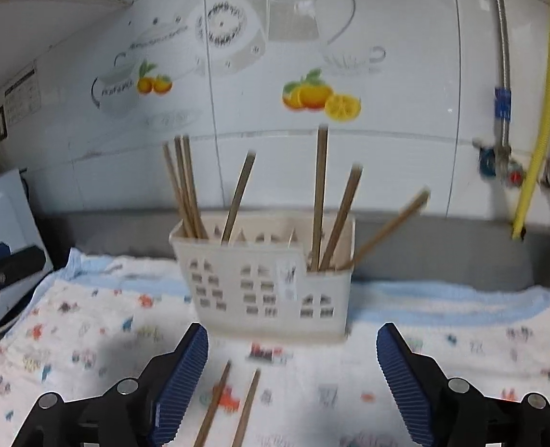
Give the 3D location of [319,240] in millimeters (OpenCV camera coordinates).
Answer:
(40, 15, 268)

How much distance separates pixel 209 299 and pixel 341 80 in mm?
313

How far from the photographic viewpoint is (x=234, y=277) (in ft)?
1.002

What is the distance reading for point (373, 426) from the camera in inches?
8.90

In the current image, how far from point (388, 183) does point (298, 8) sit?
0.869 feet

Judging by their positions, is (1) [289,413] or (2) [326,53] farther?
(2) [326,53]

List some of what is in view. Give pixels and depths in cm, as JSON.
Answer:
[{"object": "cream plastic utensil holder", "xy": [264, 283], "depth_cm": 30.1}, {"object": "printed cloth", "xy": [459, 354], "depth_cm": 28.3}]

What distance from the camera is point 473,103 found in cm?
30.1

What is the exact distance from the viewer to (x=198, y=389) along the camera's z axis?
0.933 ft

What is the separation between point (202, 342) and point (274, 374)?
22.7 cm

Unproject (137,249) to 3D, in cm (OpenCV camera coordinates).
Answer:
(-25.2, 4.3, 49.8)

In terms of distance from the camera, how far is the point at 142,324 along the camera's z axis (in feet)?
1.256

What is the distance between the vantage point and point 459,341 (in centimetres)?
30.0

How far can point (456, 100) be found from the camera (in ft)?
1.007

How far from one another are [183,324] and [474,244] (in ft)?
1.416

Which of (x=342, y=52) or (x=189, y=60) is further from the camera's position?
(x=189, y=60)

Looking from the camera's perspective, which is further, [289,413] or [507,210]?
[507,210]

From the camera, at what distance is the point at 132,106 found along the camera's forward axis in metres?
0.410
